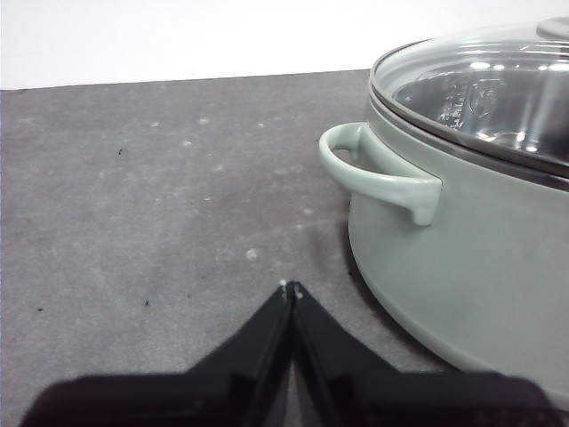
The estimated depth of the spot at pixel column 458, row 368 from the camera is 21.9cm.
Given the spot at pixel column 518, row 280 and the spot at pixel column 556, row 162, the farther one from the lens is the spot at pixel column 518, row 280.
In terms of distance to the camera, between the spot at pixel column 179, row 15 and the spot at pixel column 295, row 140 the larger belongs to the spot at pixel column 179, row 15.
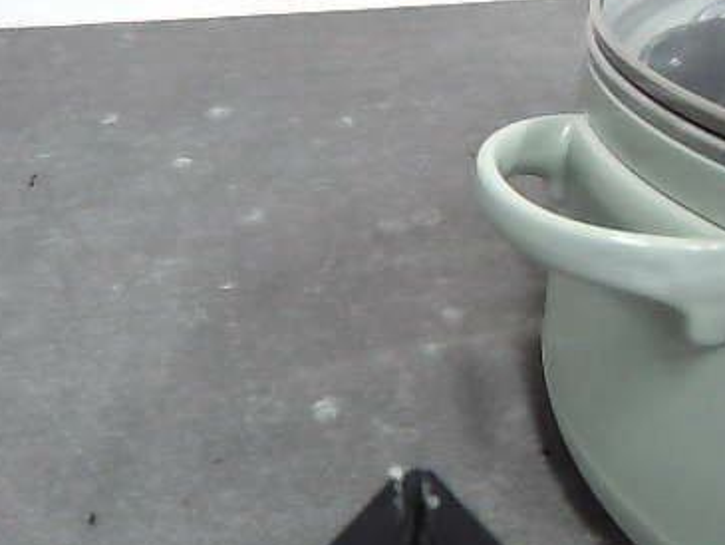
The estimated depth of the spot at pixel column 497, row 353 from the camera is 34.2cm.
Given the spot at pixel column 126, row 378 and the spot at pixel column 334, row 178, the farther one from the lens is the spot at pixel column 334, row 178.
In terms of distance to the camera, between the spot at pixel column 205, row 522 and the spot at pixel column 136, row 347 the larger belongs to the spot at pixel column 136, row 347.
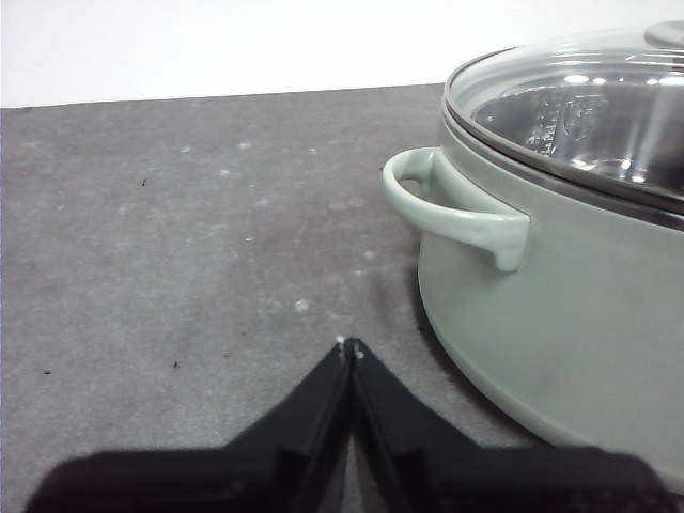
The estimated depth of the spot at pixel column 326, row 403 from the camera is 9.4cm.
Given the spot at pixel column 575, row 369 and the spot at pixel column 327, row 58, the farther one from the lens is the spot at pixel column 327, row 58.
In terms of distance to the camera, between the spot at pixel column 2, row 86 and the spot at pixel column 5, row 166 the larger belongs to the spot at pixel column 2, row 86.
